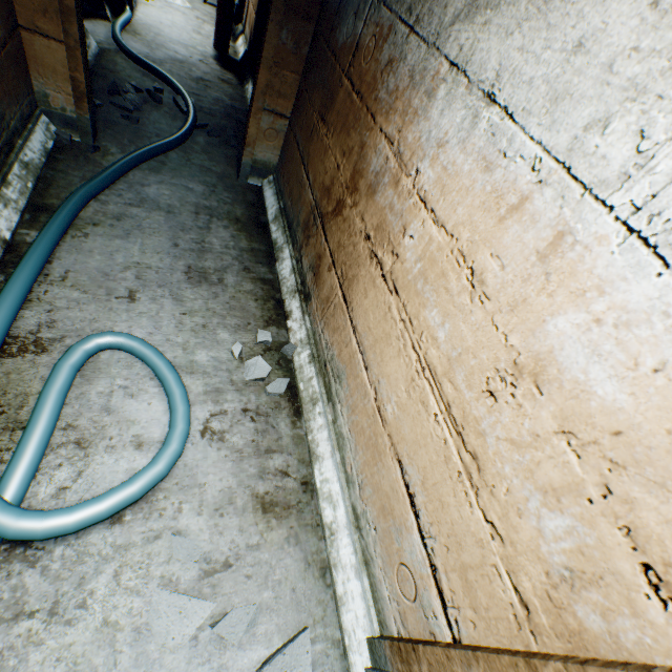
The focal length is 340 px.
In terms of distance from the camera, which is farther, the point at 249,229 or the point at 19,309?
the point at 249,229

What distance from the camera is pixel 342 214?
180cm

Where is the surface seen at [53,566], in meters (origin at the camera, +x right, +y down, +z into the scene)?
(-1.01, 0.82, 1.20)

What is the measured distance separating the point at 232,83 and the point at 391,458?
16.7 feet

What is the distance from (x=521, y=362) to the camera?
0.85 m

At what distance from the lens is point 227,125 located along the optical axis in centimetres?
363

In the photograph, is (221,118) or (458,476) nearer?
(458,476)

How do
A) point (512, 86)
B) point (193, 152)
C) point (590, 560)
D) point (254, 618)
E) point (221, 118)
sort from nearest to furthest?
point (590, 560)
point (512, 86)
point (254, 618)
point (193, 152)
point (221, 118)

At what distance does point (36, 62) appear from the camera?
217 centimetres

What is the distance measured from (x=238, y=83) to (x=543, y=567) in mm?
5611

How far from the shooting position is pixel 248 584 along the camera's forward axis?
1.39 metres

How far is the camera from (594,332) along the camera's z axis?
2.31 feet

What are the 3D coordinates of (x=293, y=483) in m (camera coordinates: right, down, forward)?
(-0.21, 0.74, 1.69)

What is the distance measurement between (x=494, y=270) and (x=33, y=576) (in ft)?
5.98

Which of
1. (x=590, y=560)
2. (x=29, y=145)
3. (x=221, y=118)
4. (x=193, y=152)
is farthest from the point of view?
(x=221, y=118)

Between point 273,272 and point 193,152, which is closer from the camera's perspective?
point 273,272

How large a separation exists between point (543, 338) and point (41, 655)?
5.84 ft

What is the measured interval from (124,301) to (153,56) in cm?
379

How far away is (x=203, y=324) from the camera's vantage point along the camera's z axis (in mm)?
2035

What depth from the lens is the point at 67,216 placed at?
2.01 meters

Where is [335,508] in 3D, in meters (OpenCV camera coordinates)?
(0.00, 0.82, 1.60)

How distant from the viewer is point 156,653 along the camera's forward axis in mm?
1175

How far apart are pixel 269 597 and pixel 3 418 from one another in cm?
133
